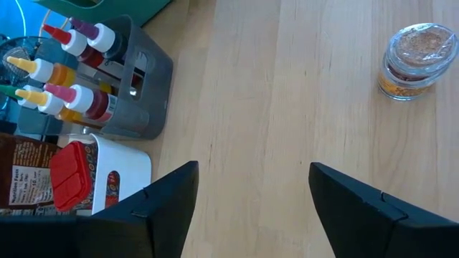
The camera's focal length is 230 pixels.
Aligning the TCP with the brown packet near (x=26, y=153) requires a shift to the left.
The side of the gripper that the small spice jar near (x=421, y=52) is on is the right.
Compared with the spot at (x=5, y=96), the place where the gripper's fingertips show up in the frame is lower.
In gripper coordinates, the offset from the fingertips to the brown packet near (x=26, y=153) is 23.6 cm to the left, 5.3 cm down and 13.1 cm forward.
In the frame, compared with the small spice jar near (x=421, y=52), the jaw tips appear lower.
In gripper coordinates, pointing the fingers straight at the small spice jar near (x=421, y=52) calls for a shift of 11.8 cm to the right and 5.2 cm up.
